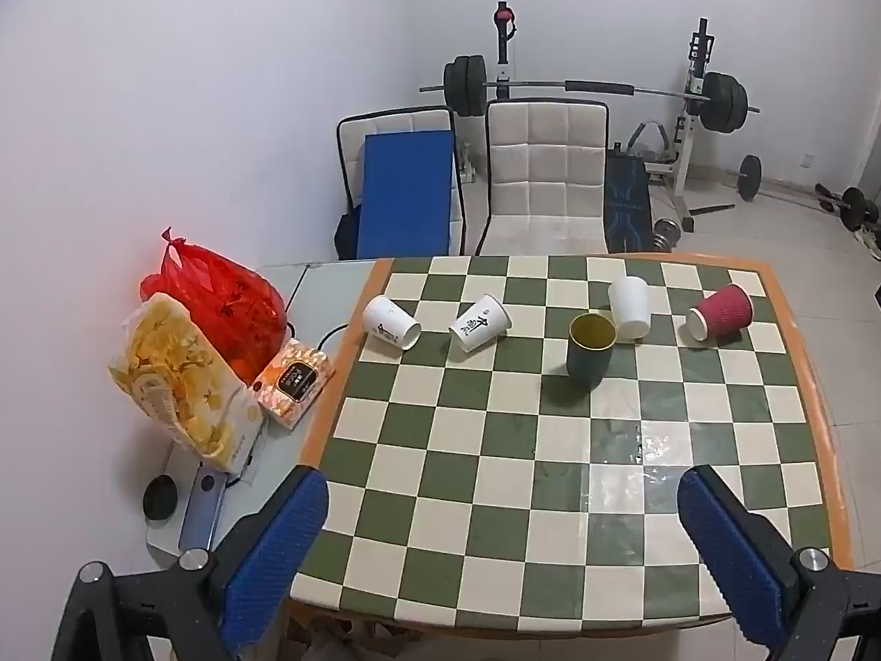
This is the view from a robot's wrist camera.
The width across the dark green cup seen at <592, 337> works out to 6.6 centimeters.
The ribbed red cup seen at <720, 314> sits 67.5 centimeters from the camera.
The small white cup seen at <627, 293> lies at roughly 71.1 centimeters from the camera.
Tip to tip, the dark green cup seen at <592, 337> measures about 11.6 centimeters.
